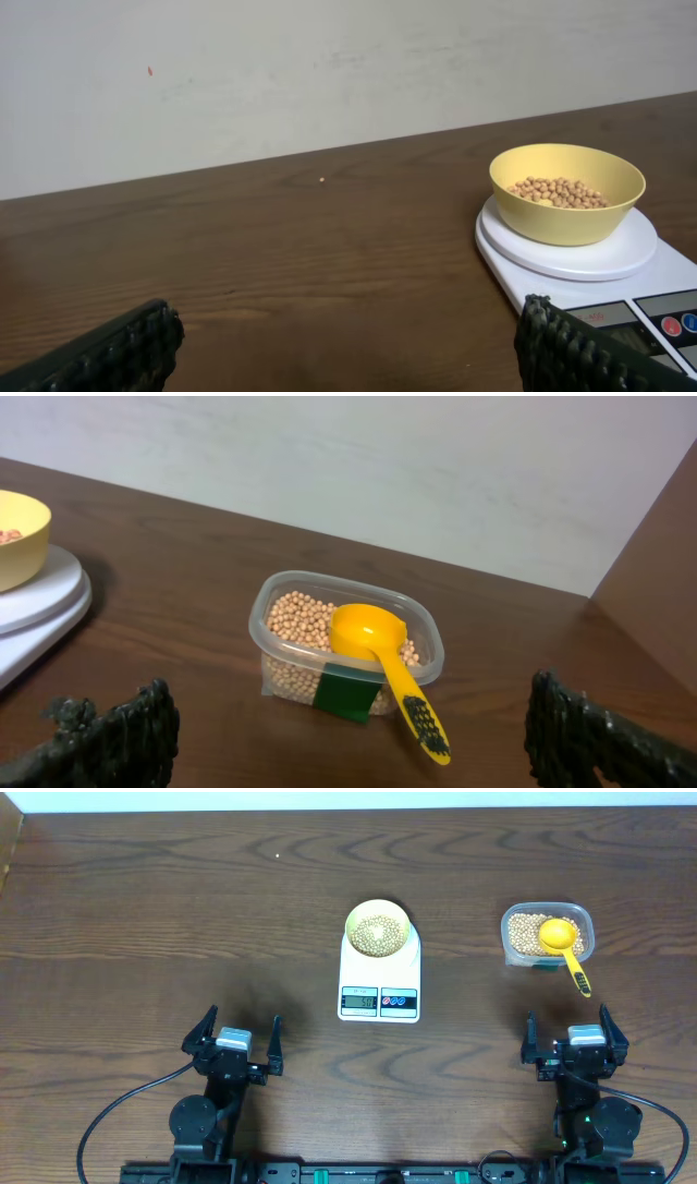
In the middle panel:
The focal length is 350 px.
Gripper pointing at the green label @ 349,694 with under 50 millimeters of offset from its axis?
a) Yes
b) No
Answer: b
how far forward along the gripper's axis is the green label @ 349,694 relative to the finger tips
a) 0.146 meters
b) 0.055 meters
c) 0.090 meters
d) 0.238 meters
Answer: a
